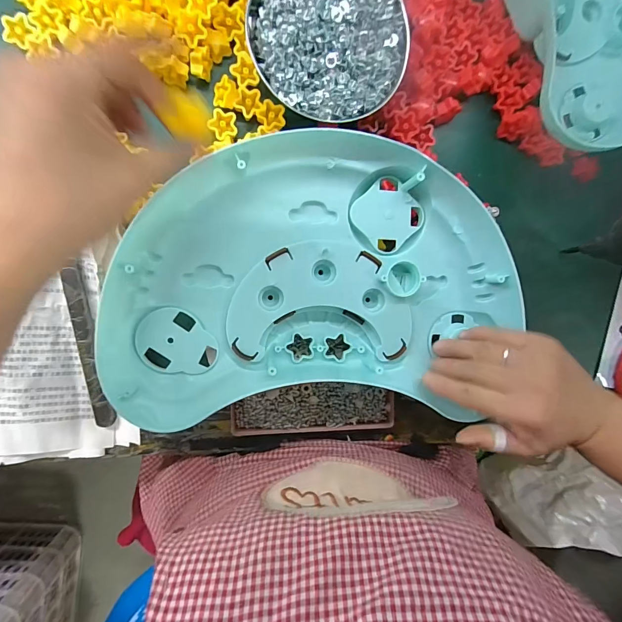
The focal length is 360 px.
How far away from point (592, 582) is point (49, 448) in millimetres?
1674

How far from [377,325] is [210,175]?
0.603 ft

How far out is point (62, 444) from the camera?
32.9 cm

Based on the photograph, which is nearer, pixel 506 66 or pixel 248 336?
pixel 248 336

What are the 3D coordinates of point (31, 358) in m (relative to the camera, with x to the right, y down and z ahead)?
(-0.248, 0.042, 0.320)

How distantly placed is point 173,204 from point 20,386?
0.717ft

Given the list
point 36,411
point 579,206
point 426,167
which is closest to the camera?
point 426,167

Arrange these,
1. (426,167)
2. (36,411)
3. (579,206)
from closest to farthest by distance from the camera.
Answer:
1. (426,167)
2. (36,411)
3. (579,206)

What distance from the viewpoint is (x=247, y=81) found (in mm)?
329

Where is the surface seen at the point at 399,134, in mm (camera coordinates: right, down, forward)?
(83, -164, 336)

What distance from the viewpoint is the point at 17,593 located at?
793 mm

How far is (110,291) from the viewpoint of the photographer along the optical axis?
10.23 inches

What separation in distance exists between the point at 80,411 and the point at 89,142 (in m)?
0.276

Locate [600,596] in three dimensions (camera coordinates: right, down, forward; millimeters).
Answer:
(960, 945, 1193)

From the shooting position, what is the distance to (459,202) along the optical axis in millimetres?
302

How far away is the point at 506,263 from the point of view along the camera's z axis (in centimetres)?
30.4

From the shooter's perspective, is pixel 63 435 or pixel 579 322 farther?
pixel 579 322

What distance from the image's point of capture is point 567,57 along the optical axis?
1.095 ft

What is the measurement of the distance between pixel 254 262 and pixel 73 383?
20.6 cm

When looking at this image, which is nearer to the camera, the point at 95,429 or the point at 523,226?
the point at 95,429

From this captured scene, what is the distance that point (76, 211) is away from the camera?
0.159 meters

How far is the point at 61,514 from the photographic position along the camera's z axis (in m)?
1.023

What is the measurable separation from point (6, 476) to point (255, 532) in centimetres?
120.9
